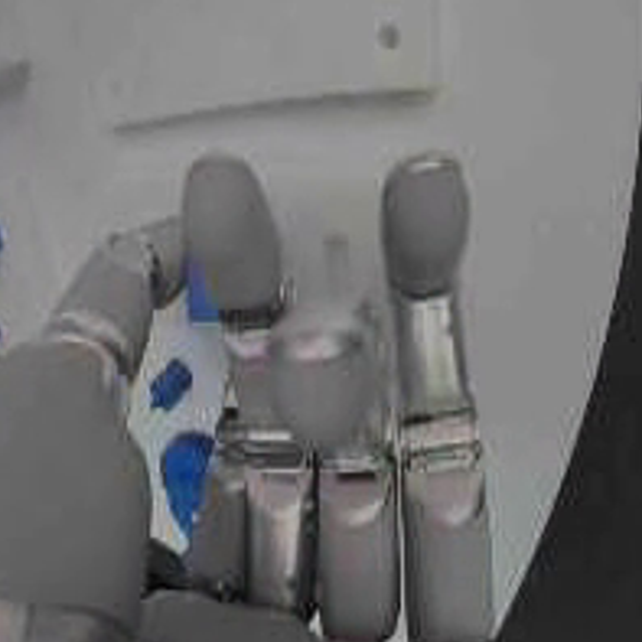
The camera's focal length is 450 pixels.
The distance between the camera and the surface at <122, 122> comes out to 13.5 centimeters.
By my estimate, the surface at <545, 99> is 9.8 centimeters from the camera.
Measured from the camera, the farther of the surface at <555, 500> and the surface at <532, 307> is the surface at <555, 500>.
